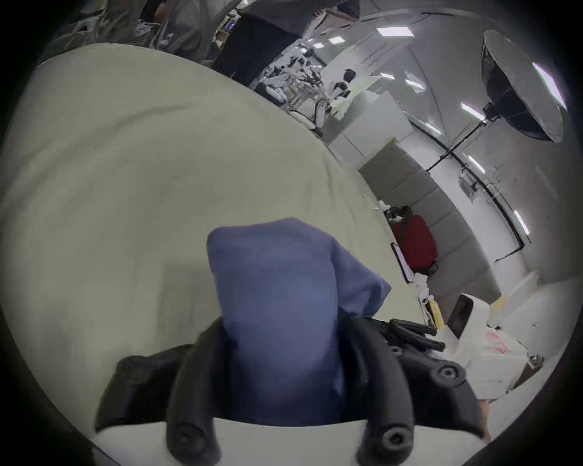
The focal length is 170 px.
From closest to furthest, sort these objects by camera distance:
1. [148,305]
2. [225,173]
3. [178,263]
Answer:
[148,305] < [178,263] < [225,173]

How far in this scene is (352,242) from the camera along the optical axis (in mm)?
315

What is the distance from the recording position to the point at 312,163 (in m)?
0.430

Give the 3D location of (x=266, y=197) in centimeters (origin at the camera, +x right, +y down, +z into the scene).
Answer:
(-3.0, -4.4, 20.3)

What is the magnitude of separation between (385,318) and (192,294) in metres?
0.289

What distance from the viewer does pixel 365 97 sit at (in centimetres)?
248.8

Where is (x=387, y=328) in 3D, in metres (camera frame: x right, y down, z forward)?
(0.097, 0.097, 0.141)

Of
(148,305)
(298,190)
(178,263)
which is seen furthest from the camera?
(298,190)

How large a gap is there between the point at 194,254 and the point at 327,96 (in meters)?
2.974

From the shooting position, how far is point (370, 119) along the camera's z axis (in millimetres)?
2412

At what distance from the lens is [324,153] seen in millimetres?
640

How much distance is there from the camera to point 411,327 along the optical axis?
0.132m

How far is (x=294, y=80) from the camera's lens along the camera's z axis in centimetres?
260.3

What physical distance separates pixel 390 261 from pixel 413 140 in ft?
26.397

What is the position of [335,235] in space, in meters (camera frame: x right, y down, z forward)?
(0.072, 0.003, 0.276)

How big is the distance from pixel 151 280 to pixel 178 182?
0.292ft

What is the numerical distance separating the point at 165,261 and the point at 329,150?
88.9 centimetres

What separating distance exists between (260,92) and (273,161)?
3438mm

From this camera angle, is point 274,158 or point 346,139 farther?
point 346,139

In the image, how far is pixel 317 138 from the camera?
797mm

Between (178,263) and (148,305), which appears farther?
(178,263)

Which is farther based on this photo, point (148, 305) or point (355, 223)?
point (355, 223)

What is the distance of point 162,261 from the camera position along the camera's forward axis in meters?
0.087
